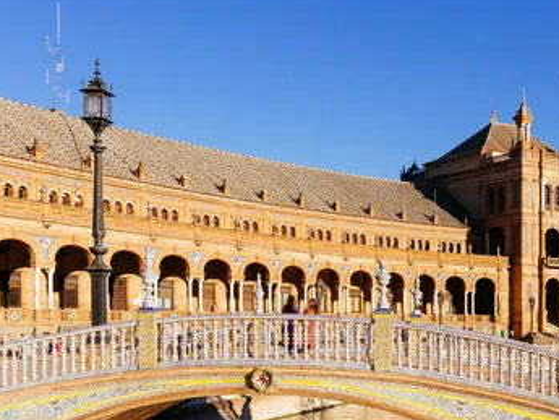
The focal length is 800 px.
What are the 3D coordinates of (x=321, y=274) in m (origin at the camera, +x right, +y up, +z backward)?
(3.21, -4.92, -60.57)

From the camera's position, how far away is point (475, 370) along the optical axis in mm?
14774

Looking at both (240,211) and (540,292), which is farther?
(540,292)

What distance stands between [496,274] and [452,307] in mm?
4924

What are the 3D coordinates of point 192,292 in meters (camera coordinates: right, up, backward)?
(-5.36, -5.12, -49.93)

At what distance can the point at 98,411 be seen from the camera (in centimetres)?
1563

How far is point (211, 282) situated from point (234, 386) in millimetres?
39344

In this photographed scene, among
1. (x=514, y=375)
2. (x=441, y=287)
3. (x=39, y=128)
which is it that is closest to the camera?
(x=514, y=375)

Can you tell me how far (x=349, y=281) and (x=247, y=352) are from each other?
45286mm

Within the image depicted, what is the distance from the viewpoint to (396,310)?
65.1m

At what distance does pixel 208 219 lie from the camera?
186ft

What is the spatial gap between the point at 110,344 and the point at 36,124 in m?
38.4

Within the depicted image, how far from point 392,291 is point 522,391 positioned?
51959 millimetres

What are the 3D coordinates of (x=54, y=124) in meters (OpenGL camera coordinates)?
(-14.33, 5.46, -53.04)

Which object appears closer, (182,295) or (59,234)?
(59,234)

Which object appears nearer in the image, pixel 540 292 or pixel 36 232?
pixel 36 232

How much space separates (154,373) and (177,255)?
32356 millimetres

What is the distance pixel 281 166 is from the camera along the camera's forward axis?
226 feet

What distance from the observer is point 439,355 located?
14.7 meters

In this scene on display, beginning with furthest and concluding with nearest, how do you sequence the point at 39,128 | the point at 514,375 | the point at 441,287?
the point at 441,287, the point at 39,128, the point at 514,375

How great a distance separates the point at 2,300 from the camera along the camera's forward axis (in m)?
43.7

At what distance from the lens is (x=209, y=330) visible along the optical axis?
1639 cm

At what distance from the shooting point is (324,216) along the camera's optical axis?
64024mm
